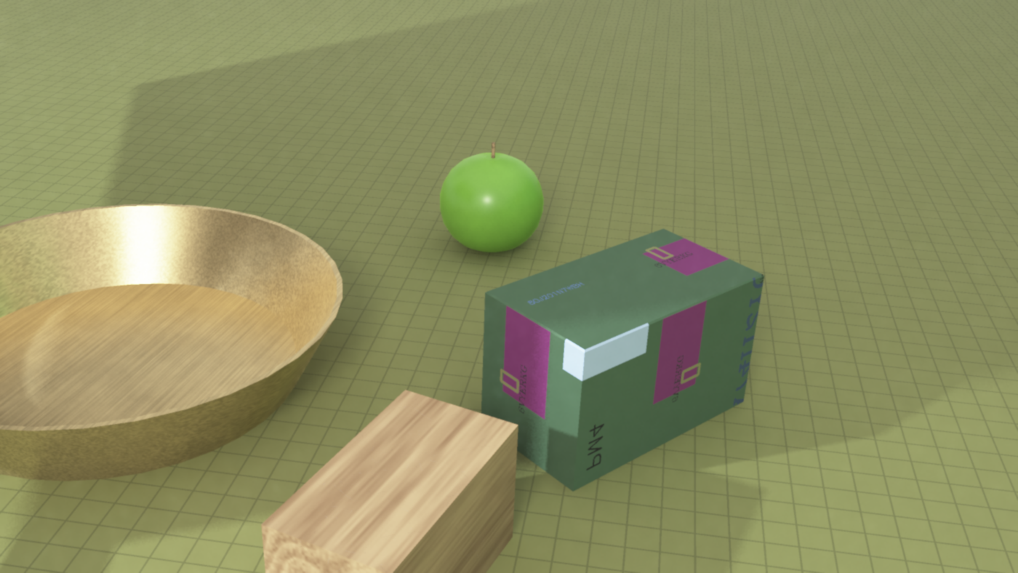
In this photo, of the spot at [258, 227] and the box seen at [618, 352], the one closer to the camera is the box seen at [618, 352].
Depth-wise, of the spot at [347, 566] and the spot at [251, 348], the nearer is the spot at [347, 566].
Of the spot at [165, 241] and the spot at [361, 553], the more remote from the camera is the spot at [165, 241].
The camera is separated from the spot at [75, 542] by 46.3 cm.
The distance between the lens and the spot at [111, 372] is 57.4 cm.
